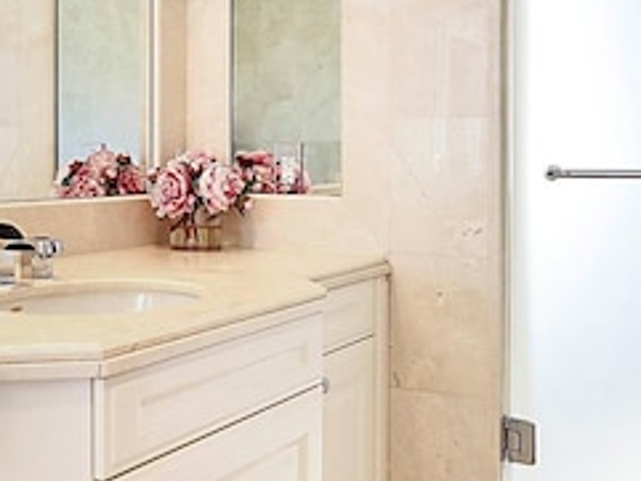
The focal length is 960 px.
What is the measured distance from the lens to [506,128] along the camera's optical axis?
6.88 feet

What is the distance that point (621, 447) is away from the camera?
6.83 feet

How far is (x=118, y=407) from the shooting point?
1217 mm

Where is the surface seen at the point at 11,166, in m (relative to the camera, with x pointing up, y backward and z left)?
(0.16, -1.99, 0.67)

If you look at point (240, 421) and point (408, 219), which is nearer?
point (240, 421)

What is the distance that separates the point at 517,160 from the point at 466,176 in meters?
0.12

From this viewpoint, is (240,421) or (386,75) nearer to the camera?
(240,421)

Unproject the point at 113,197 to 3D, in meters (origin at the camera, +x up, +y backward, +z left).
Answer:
(0.10, -2.22, 0.49)

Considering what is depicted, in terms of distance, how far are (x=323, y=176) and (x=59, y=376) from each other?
120 cm

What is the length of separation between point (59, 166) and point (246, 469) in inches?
37.1

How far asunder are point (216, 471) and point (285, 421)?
0.68 ft

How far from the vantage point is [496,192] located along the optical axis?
6.84 feet

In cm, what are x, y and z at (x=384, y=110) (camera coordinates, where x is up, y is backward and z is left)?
(30, -217, -14)

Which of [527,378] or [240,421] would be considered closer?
[240,421]

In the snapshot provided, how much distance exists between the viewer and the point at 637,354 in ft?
6.73

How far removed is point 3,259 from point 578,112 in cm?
120

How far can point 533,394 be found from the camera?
2.14 metres

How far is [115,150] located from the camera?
7.43ft

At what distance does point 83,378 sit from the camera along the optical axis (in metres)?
1.18

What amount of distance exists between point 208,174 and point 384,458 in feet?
2.46

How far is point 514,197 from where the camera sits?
2.12 m
